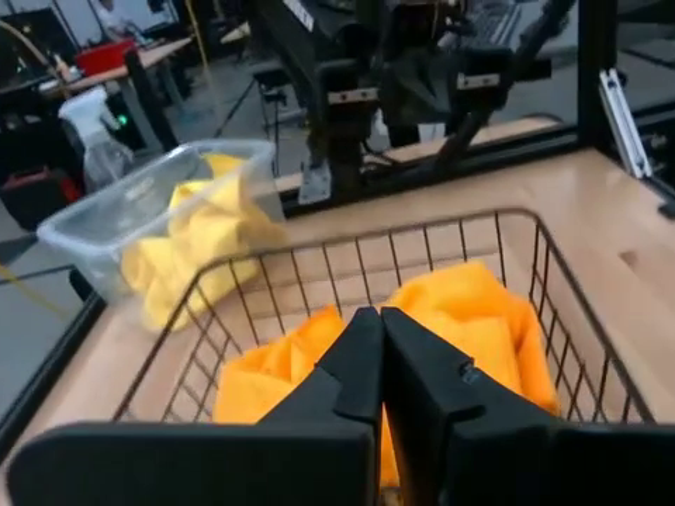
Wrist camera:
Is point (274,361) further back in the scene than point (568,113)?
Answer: no
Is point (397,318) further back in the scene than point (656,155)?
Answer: no
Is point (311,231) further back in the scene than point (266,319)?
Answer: yes
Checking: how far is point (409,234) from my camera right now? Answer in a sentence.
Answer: Relative to the camera, point (409,234) sits at a depth of 60.3 cm.
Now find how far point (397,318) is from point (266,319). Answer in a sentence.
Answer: The estimated distance from point (397,318) to point (266,319) is 44.3 cm.
